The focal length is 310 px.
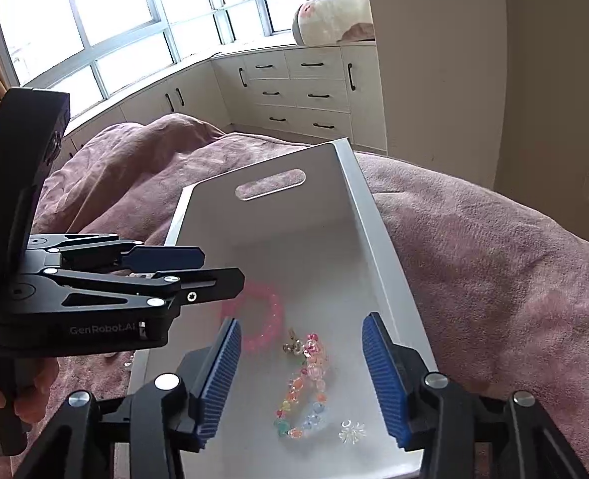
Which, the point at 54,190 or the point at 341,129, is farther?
the point at 341,129

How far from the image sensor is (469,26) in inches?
20.56

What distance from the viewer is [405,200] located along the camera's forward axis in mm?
350

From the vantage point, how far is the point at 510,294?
0.234 m

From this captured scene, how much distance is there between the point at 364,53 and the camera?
1091 mm

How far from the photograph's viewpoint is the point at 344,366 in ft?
0.783

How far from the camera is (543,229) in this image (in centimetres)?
26.6

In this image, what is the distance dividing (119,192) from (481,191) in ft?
2.112

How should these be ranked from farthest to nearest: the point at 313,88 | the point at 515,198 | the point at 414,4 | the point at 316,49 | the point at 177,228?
1. the point at 313,88
2. the point at 316,49
3. the point at 515,198
4. the point at 414,4
5. the point at 177,228

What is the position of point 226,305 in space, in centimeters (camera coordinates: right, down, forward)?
(-7.2, 7.0, 31.6)

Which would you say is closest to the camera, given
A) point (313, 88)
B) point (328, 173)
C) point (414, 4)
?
point (328, 173)

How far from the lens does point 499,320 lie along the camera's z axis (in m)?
0.222

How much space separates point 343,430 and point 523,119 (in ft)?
2.689

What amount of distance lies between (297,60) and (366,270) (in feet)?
4.634

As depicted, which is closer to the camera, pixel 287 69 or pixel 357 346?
pixel 357 346

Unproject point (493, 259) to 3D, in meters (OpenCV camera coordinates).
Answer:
(0.197, 0.020, 0.260)

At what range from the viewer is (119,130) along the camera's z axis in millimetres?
958

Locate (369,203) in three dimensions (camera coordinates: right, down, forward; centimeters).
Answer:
(5.4, -2.6, 21.8)

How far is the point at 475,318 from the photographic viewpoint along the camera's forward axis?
230mm

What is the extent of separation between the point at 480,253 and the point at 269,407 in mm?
245

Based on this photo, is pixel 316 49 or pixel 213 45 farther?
pixel 213 45

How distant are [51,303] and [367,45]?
1.326 m

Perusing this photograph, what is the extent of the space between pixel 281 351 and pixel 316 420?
73 mm
